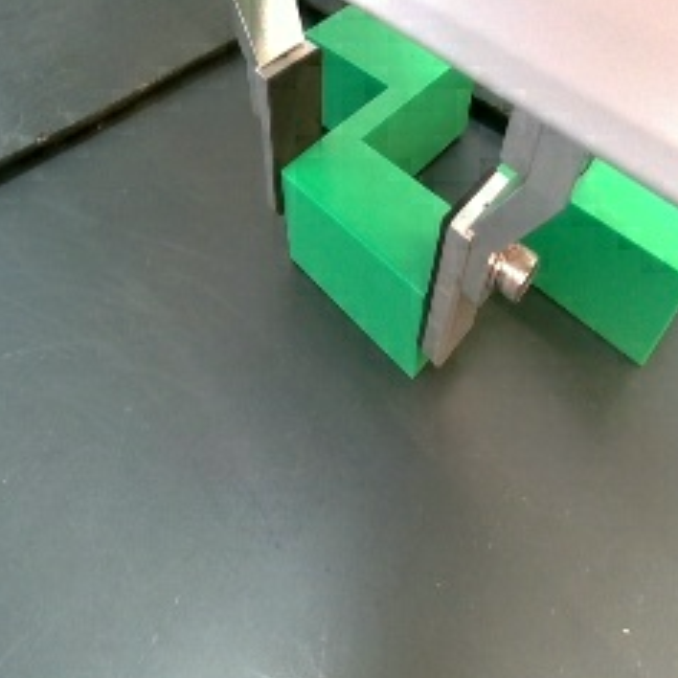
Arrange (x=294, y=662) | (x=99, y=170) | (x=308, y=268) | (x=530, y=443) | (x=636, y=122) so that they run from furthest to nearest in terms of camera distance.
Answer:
(x=99, y=170) → (x=308, y=268) → (x=530, y=443) → (x=294, y=662) → (x=636, y=122)

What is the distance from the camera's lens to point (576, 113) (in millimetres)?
66

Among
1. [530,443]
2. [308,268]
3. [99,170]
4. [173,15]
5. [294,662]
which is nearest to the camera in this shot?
[294,662]

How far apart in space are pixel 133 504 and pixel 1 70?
0.568ft

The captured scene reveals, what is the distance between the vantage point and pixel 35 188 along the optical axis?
0.20 metres

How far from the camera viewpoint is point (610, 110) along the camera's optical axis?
6.2cm

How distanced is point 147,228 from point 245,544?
114 millimetres

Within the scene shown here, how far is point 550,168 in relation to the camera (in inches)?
3.77

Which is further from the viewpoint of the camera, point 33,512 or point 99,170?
point 99,170

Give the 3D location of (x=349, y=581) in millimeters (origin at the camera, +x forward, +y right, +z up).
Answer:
(114, 3, -47)

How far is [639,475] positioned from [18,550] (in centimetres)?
17.3

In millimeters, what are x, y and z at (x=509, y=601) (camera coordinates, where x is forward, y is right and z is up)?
(111, 43, -49)

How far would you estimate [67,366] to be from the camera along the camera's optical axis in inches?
5.94

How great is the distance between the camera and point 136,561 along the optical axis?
0.386 ft

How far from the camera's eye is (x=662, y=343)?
15.0cm

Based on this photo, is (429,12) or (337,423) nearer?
(429,12)

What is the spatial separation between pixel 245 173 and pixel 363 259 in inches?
3.28

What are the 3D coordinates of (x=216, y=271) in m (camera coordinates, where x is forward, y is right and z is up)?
(0.172, -0.047, 0.019)

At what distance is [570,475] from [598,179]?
0.08 meters

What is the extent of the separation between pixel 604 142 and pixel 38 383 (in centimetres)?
16.4

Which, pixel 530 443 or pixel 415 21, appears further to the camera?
pixel 530 443

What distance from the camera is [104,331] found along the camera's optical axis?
15.8 cm

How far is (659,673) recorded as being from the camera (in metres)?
0.10
